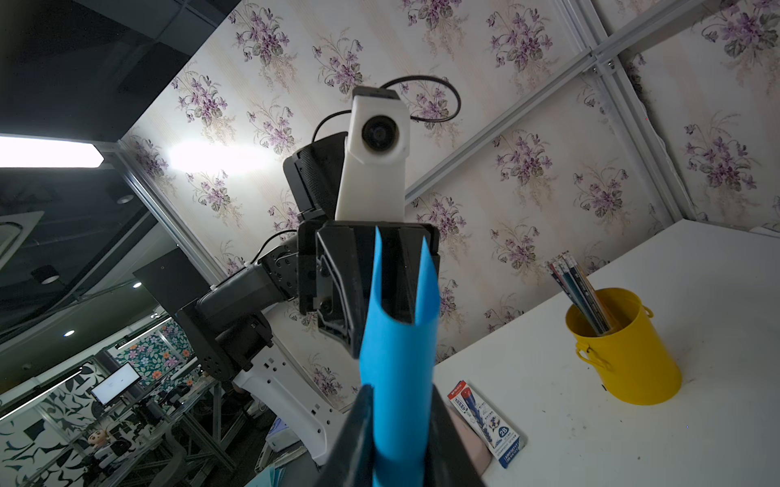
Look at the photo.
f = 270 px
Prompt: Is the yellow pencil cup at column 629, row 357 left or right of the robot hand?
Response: right

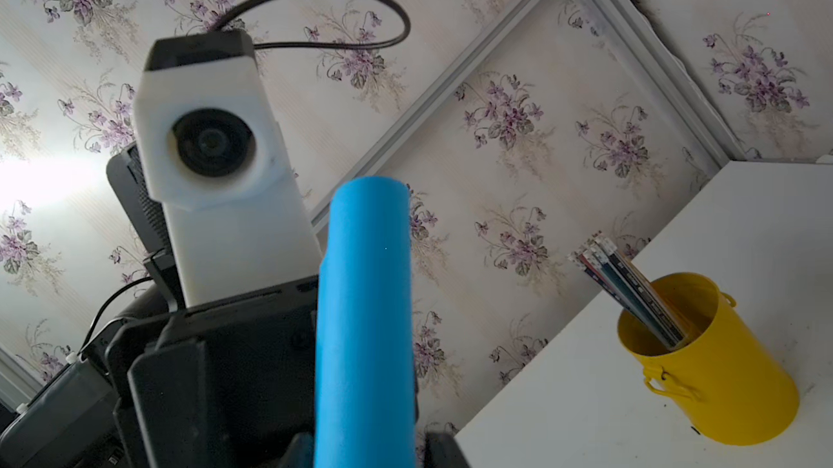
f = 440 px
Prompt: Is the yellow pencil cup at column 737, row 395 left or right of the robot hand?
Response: right

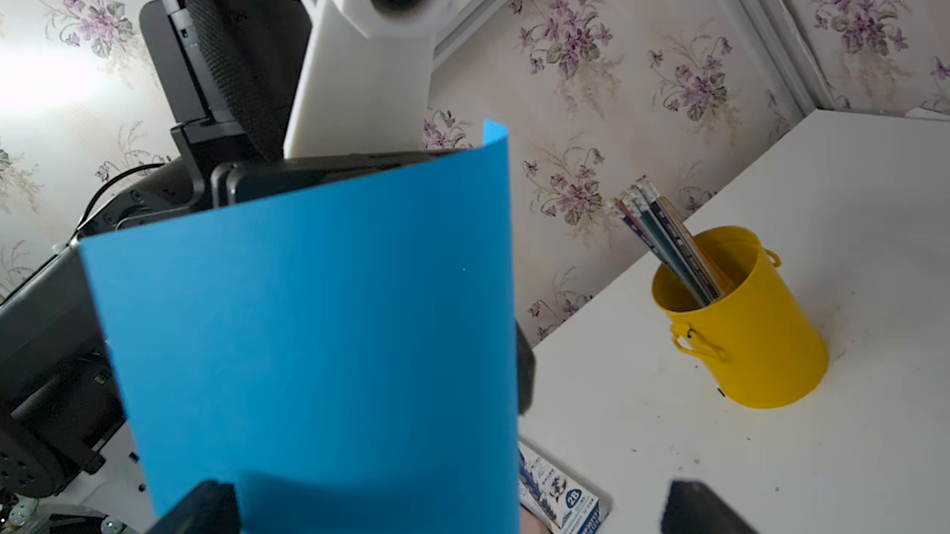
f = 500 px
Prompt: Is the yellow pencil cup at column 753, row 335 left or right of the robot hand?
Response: right

